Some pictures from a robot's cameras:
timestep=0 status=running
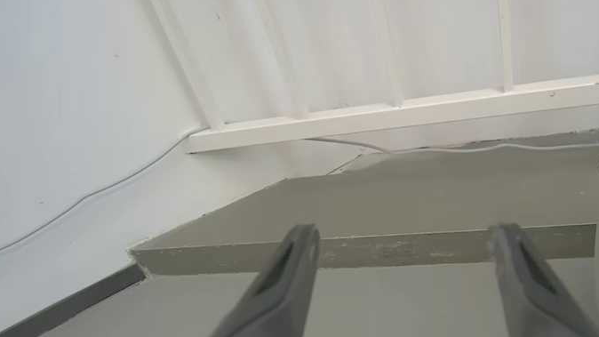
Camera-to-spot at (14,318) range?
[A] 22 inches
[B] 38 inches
B
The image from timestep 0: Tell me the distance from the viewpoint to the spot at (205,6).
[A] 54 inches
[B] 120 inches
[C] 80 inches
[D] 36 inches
D
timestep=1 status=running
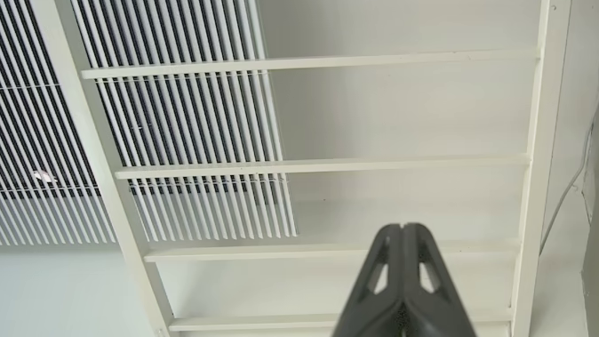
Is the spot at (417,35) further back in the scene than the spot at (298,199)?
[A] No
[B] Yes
A
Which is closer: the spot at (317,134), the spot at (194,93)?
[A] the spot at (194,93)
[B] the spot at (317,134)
A
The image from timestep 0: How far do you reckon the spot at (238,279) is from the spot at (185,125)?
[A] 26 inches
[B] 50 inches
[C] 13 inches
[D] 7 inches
C
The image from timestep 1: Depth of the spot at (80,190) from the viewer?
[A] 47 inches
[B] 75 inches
A
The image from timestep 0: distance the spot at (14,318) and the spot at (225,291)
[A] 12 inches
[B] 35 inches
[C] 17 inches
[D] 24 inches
C
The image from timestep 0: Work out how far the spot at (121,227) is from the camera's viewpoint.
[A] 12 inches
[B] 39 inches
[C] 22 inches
B
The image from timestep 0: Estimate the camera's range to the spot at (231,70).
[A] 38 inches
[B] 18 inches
A
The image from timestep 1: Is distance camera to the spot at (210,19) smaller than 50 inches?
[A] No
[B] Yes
B
